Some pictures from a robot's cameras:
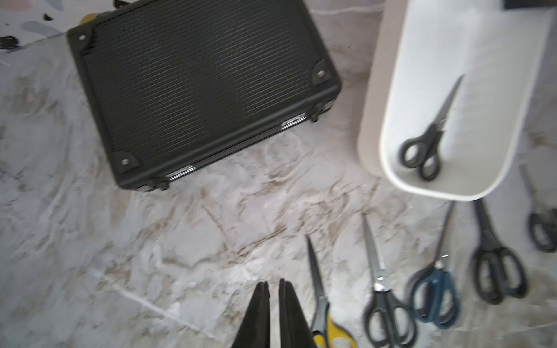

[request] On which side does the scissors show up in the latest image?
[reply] Right.
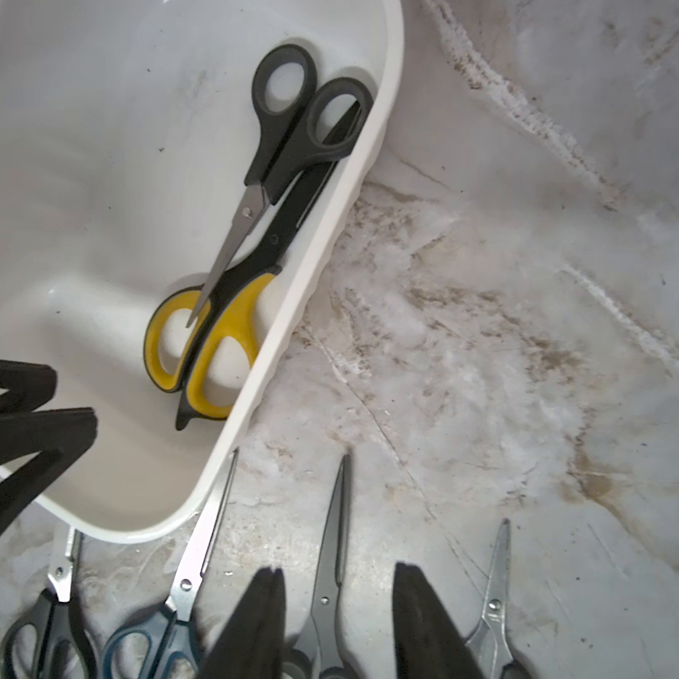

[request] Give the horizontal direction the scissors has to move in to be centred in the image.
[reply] Right.
